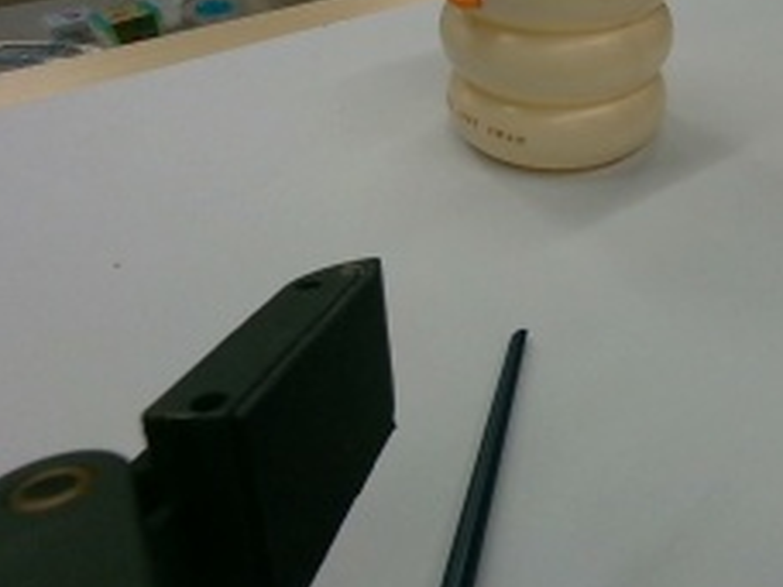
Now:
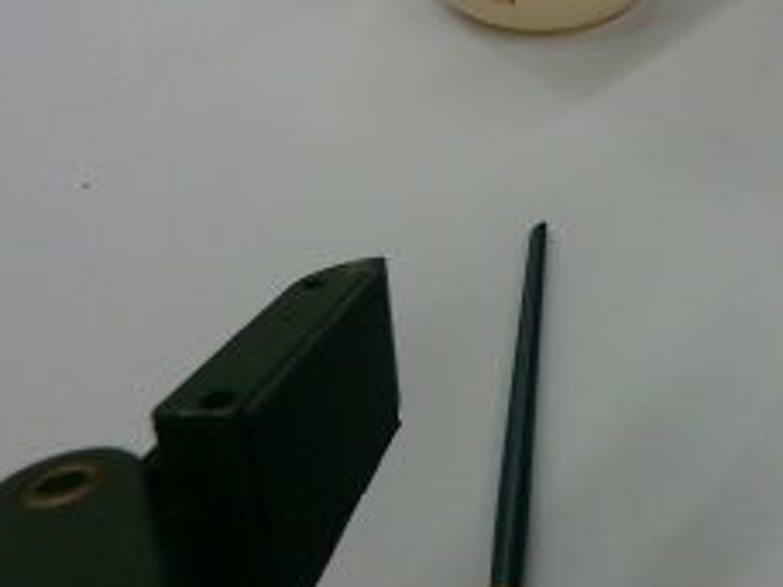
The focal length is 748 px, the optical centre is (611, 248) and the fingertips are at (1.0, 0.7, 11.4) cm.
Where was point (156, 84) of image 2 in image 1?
[191, 186]
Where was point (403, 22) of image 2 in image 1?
[424, 154]
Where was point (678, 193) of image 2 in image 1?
[654, 316]
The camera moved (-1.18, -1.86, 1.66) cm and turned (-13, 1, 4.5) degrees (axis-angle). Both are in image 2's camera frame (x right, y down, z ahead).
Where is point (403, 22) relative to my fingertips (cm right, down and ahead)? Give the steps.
Match in image 1: (424, 154)
Lens distortion: small
Corrected for the turn = (424, 154) rotated by (13, -1, -4.5) degrees = (385, -10)
Parallax in y = -10 − 22 = -32 px
Pixels from centre = -10 − 248 = -258 px
Depth = (focal length × move down − pixels from centre × move ahead) / parallax = (748 × (-1.86) − (-258) × 1.66) / (-32) = (-1391.28 − (-428.28)) / (-32) = -963 / (-32) = 30.1 cm
Right of the camera = (x − centre x) × depth / focal length = (403 − 611) × 30.1 / 748 = -8.4 cm
Down from the camera = (y − centre y) × depth / focal length = (22 − 248) × 30.1 / 748 = -9.1 cm
From the fingertips = (right, down, depth) − fingertips = (-8.4, -9.1, 30.1) − (1.0, 0.7, 11.4) = (-9.4, -9.8, 18.7) cm
If I closed now, would that point be between the fingertips? no
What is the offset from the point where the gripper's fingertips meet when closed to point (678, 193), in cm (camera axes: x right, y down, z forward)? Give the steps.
Match in image 1: (654, 316)
Lens distortion: small
Corrected for the turn = (654, 316) rotated by (13, -1, -4.5) degrees = (640, 143)
Parallax in y = 143 − 193 = -50 px
Pixels from centre = 143 − 248 = -105 px
Depth = (focal length × move down − pixels from centre × move ahead) / parallax = (748 × (-1.86) − (-105) × 1.66) / (-50) = (-1391.28 − (-174.3)) / (-50) = -1216.98 / (-50) = 24.3 cm
Right of the camera = (x − centre x) × depth / focal length = (678 − 611) × 24.3 / 748 = 2.2 cm
Down from the camera = (y − centre y) × depth / focal length = (193 − 248) × 24.3 / 748 = -1.8 cm
From the fingertips = (right, down, depth) − fingertips = (2.2, -1.8, 24.3) − (1.0, 0.7, 11.4) = (1.2, -2.5, 12.9) cm
If I closed now, would that point be between the fingertips? no
